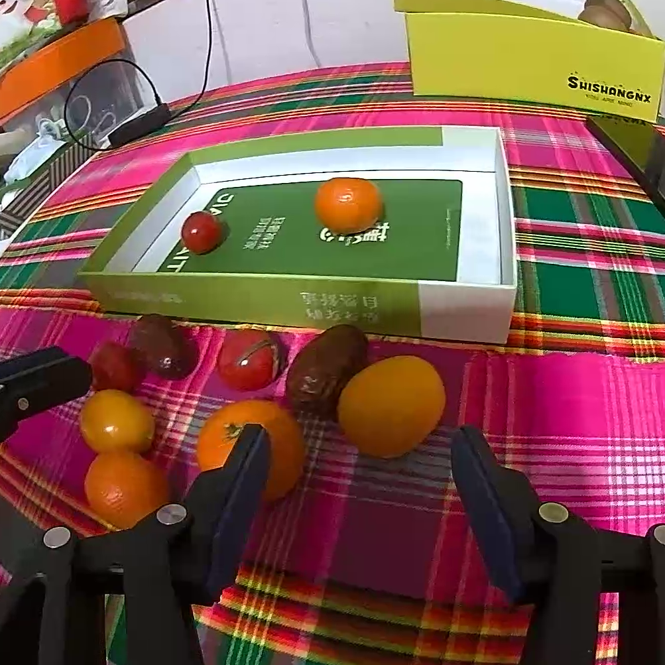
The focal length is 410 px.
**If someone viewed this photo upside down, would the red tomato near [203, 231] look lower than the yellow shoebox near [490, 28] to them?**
No

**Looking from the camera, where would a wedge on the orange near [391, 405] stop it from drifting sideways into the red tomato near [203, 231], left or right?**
Left

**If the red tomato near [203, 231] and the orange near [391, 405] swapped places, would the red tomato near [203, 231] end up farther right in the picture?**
Yes

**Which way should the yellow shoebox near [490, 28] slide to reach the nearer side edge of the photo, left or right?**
Right

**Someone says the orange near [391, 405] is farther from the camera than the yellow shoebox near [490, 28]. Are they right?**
No

